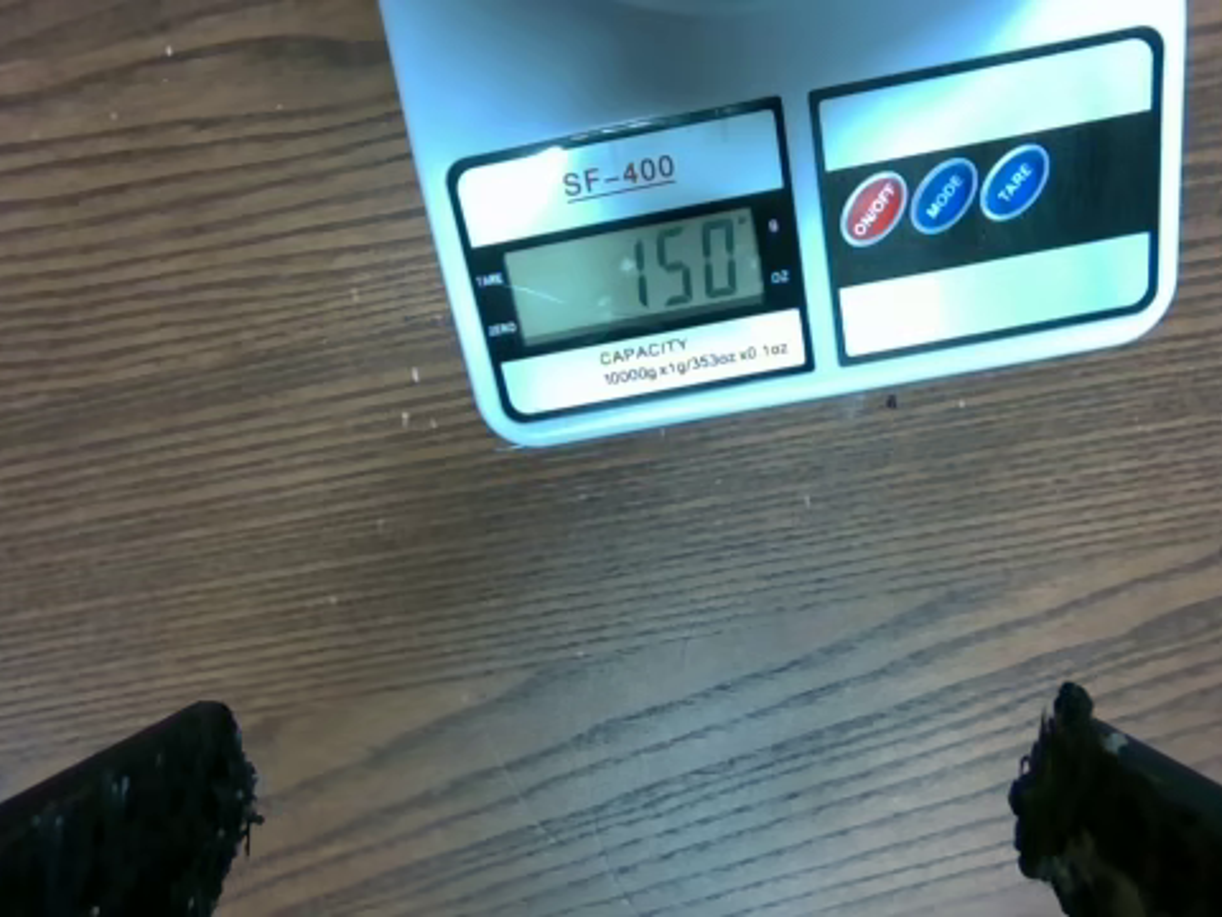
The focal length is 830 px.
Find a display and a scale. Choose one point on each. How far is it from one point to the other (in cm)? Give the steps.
Display: at (625, 278), depth ≈ 17.3 cm
Scale: at (787, 202), depth ≈ 16.8 cm
Difference across the image ≈ 3.6 cm
Depth difference = 17.3 - 16.8 = 0.5 cm
Straight-line distance = √(difference across the image² + depth difference²) = √(3.6² + 0.5²) = 3.6 cm
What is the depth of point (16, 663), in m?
0.21
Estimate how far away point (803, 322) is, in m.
0.18
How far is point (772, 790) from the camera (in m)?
0.22
